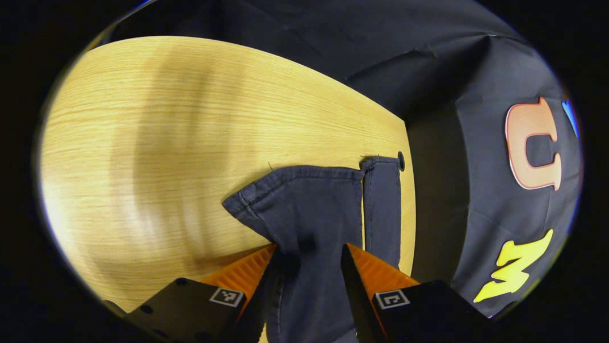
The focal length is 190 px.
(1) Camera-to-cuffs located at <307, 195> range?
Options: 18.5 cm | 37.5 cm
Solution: 18.5 cm
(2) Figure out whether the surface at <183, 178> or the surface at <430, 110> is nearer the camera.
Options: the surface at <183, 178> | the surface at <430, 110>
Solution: the surface at <183, 178>
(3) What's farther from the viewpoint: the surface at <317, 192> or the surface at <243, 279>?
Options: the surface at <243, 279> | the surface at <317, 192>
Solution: the surface at <317, 192>
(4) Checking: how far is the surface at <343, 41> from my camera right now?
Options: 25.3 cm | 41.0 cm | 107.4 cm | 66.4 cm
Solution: 41.0 cm
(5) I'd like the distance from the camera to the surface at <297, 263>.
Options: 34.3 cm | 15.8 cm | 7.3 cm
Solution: 15.8 cm
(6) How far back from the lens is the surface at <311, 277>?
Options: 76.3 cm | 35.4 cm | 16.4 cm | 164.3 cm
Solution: 16.4 cm
